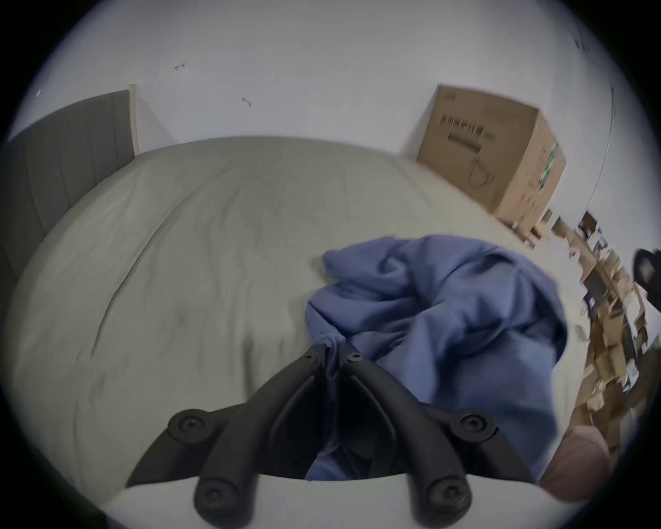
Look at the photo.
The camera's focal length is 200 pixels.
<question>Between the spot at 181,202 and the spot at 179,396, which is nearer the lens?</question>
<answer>The spot at 179,396.</answer>
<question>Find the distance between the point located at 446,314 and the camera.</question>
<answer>4.3 inches.</answer>
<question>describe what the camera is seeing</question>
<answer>A black gripper is holding a crumpled blue cloth over a bed with a pale green sheet, with a cardboard box by the white wall and a pile of clutter off to the right.</answer>
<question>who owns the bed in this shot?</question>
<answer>can't tell from the photo</answer>
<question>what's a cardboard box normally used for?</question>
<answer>storing or shipping things</answer>
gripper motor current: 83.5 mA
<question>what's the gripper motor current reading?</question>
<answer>The gripper motor current is 83.5 mA.</answer>
